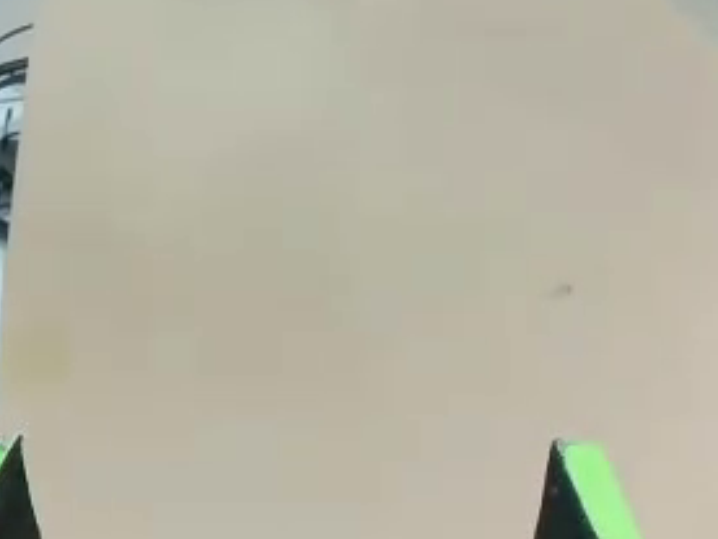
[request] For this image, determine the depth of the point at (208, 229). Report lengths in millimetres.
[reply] Approximately 622 mm
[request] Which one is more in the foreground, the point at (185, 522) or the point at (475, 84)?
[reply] The point at (185, 522)
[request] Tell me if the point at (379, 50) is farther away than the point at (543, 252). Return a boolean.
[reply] True
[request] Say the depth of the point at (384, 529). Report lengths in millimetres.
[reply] Approximately 481 mm
